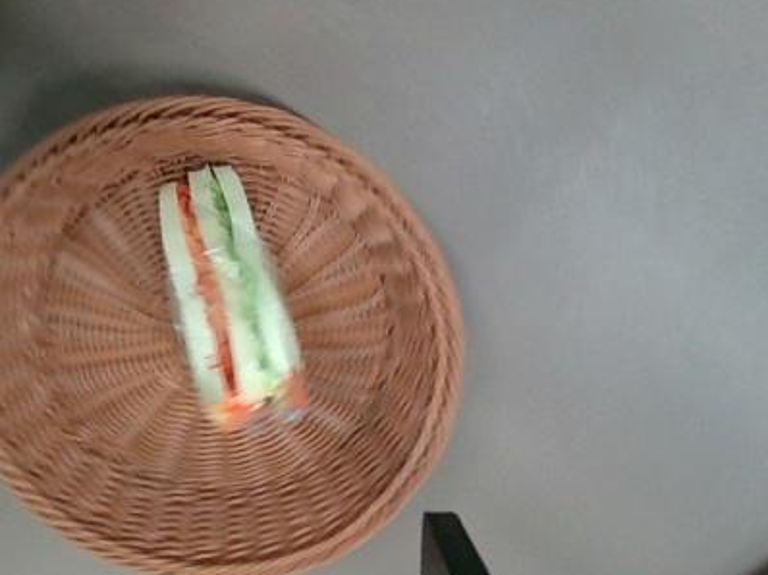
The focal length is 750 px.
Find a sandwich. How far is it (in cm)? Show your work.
Pixel: (230, 298)
Opposite edges: (177, 306), (276, 281)
Size in pixels = sqrt((276 - 177)^2 + (306 - 281)^2) = 102 px
True size ≈ 5.1 cm
Depth = focal length * true size / size in pixels = 750 * 5.1 / 102 = 37.5 cm
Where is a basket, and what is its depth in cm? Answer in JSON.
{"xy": [107, 383], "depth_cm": 47.0}
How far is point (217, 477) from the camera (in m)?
0.481
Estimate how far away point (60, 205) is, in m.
0.430
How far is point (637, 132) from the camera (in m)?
0.434
